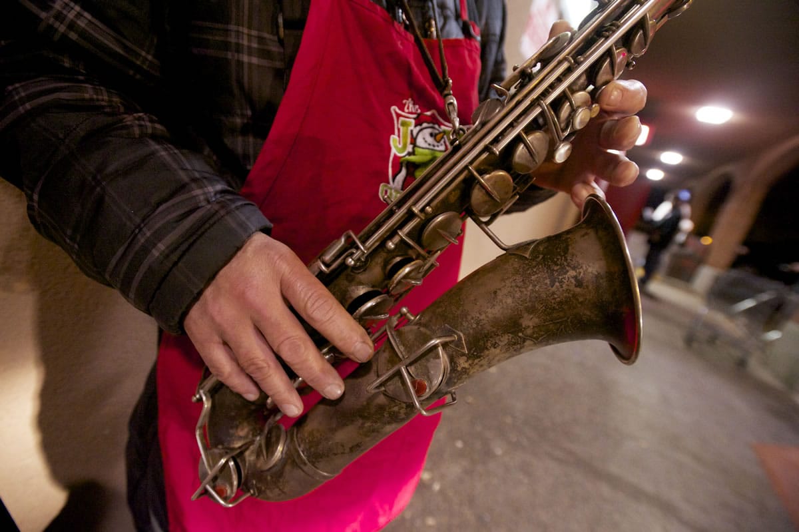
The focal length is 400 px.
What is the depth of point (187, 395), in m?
0.321
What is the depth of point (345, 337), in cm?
25.2
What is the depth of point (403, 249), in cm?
31.2
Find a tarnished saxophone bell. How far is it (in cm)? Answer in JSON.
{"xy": [443, 355], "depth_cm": 28.2}
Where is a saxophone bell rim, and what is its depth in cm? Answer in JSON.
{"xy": [634, 311], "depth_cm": 26.5}
